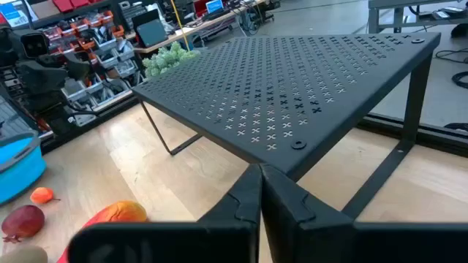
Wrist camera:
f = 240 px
(1) Given the wrist camera frame, should the end effector be moved up or down to point directly at the red fruit at <23, 223>?
A. up
B. down
Solution: B. down
(2) Given the wrist camera frame, should the end effector be moved up or down to point directly at the wrinkled red-orange elongated toy fruit at <126, 211>?
A. up
B. down
Solution: B. down
(3) Along the direction of approach, how far does the red fruit at <23, 223> lie ahead of the tips?
A. 0.181 m
B. 0.397 m
C. 0.082 m
Solution: A. 0.181 m
(4) Tell me whether the red fruit at <23, 223> is left or right of the end effector.
A. left
B. right
Solution: A. left
(5) Is the wrinkled red-orange elongated toy fruit at <126, 211> on the gripper's right or left side?
A. left
B. right
Solution: A. left
(6) What's the along-axis gap between the gripper tips and the wrinkled red-orange elongated toy fruit at <126, 211>?
A. 0.014 m
B. 0.135 m
C. 0.063 m
D. 0.029 m
Solution: B. 0.135 m
